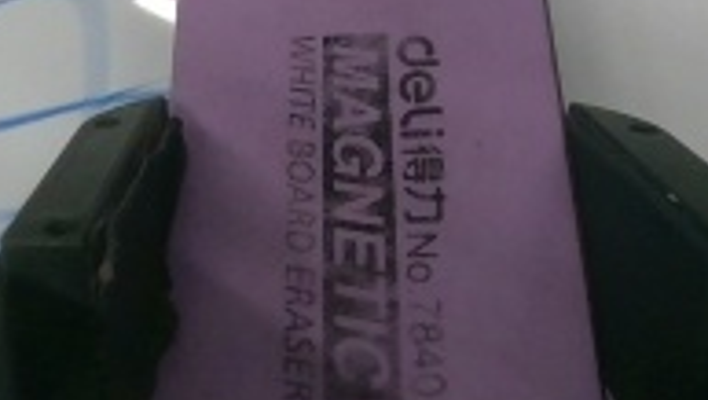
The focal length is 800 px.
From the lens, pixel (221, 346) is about 8.2 cm away.
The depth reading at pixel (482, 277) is 8.3 cm.
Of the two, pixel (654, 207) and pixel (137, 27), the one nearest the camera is pixel (654, 207).
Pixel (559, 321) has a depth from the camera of 8.2 cm.
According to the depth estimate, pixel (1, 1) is 14.3 cm from the camera.
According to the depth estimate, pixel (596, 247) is 8.4 cm from the camera.
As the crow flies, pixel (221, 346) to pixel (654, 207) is 4.4 cm.
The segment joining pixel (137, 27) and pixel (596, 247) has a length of 9.1 cm.
